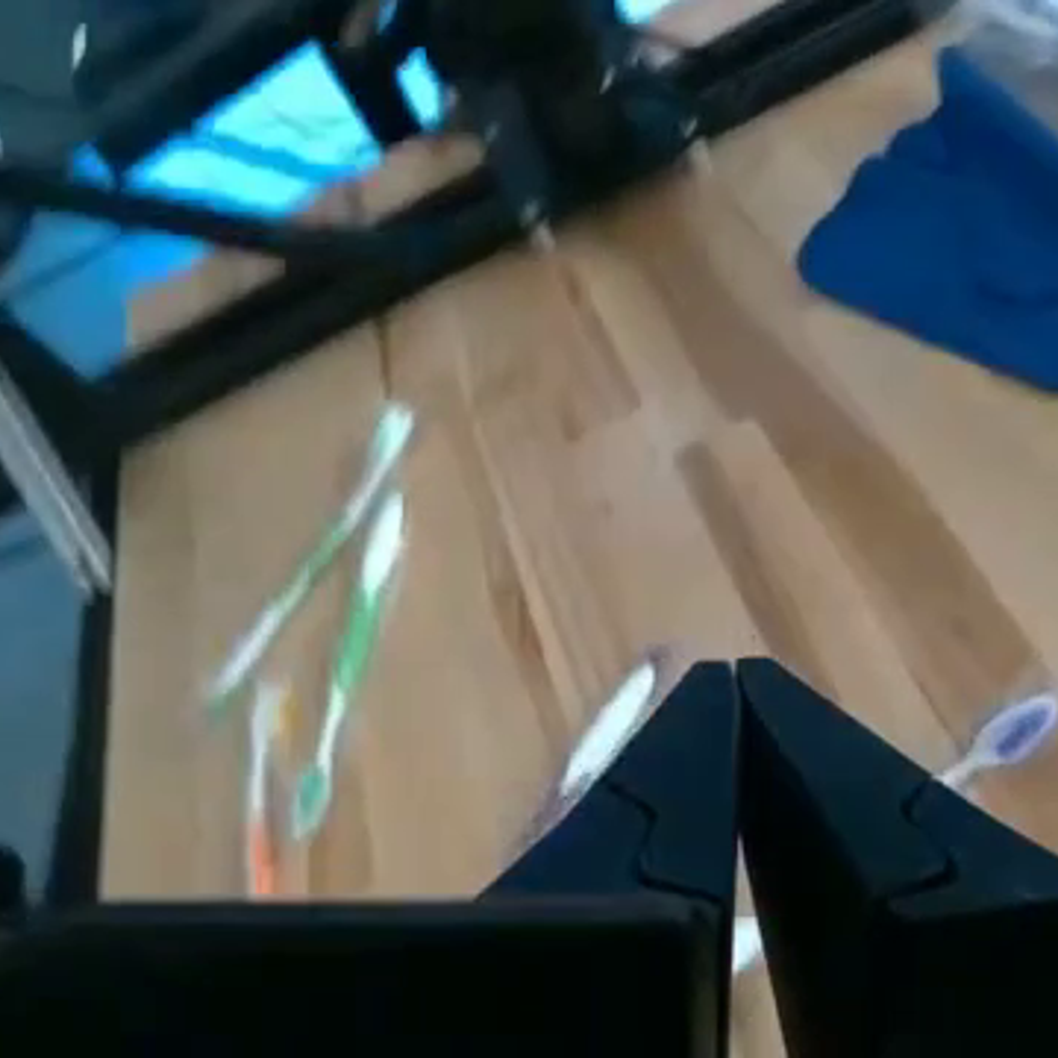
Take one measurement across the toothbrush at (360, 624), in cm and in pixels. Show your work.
True size ≈ 17.3 cm
Opposite edges: (300, 839), (398, 494)
Size in pixels = √((398 - 300)² + (839 - 494)²) = 359 px
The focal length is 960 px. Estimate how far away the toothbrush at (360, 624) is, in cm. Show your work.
Distance = focal length × true size / size in pixels = 960 × 17.3 / 359 = 46.3 cm
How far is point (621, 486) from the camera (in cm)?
45.3
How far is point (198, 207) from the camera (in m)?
0.523
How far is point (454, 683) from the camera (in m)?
0.420
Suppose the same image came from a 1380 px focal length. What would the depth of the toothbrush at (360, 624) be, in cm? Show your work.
Distance = focal length × true size / size in pixels = 1380 × 17.3 / 359 = 66.5 cm
